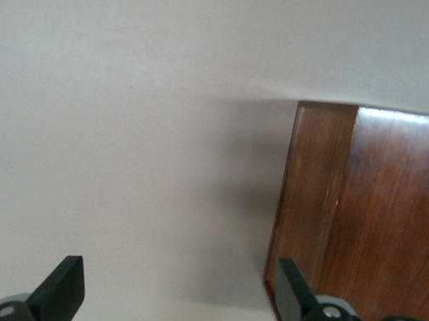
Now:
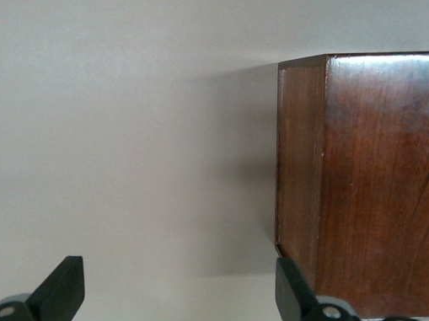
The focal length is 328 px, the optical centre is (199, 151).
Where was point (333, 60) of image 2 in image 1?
[363, 111]
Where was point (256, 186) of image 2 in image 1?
[255, 218]
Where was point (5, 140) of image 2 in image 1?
[9, 125]
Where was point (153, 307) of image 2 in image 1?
out of view
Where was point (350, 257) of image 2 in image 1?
hidden
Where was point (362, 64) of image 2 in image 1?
[392, 120]
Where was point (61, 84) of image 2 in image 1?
[79, 80]
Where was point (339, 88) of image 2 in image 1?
[365, 139]
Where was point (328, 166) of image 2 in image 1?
[340, 215]
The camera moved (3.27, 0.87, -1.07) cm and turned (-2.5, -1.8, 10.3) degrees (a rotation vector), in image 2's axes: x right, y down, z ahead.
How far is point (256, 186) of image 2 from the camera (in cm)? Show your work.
Same point in image 1: (255, 218)
Lens distortion: small
Corrected for the turn = (255, 218) rotated by (2.5, 1.8, -10.3) degrees = (275, 192)
Disparity in x = 275 - 256 = 19 px
Pixels from centre = 275 - 199 = 76 px
Depth = (focal length * move right - pixels from centre * move ahead) / disparity = (328 * 3.27 - 76 * (-1.07)) / 19 = (1072.56 - (-81.32)) / 19 = 1153.88 / 19 = 60.7 cm
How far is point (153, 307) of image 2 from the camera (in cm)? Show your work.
Same point in image 1: out of view, so can't triangulate
Depth by eye ~ 66.3 cm
